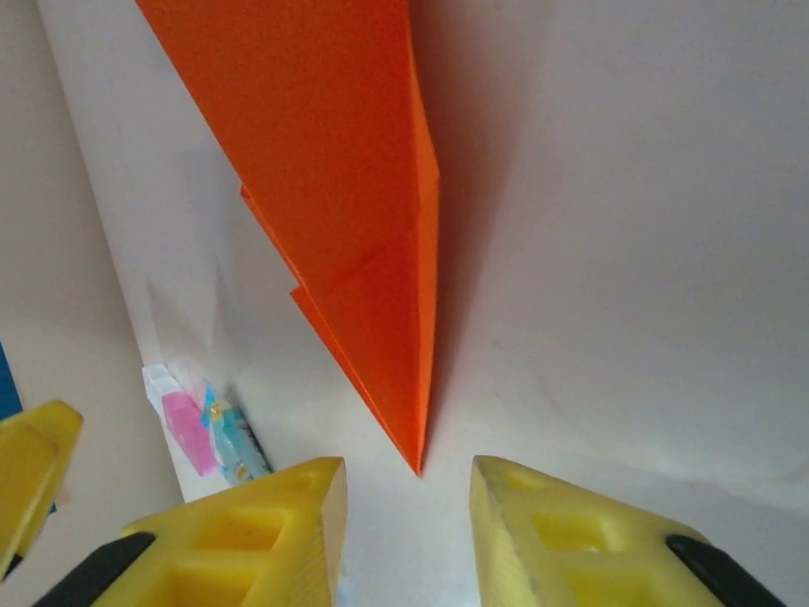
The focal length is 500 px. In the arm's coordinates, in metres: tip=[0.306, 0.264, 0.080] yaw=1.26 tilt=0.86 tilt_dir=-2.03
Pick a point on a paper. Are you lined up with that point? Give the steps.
Paper: pixel (305, 87)
Spot straight below the gripper: (593, 372)
Error right in the picture: about -0.078 m
Error up in the picture: about 0.073 m
Picture right, in the arm's axes = (cos(yaw), sin(yaw)) = (cos(1.26), sin(1.26)) = (0.306, 0.952)
Picture up, in the arm's axes = (-sin(yaw), cos(yaw)) = (-0.952, 0.306)
Move = error right * picture right + error up * picture up = -0.078 * (0.306, 0.952) + 0.073 * (-0.952, 0.306) = (-0.093, -0.052) m
New position = tip + move = (0.306, 0.264) + (-0.093, -0.052) = (0.213, 0.212) m
Length of the move = sqrt((-0.093)^2 + (-0.052)^2) = 0.107 m
Lined up (within 0.02 m)? 0.107 >= 0.02, so no
